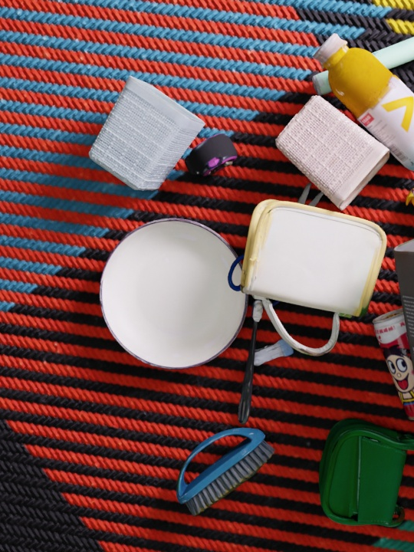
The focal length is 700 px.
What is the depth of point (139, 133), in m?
0.82
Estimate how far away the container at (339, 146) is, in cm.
85.3
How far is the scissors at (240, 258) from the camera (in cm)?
88.1
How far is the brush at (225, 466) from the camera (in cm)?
91.4
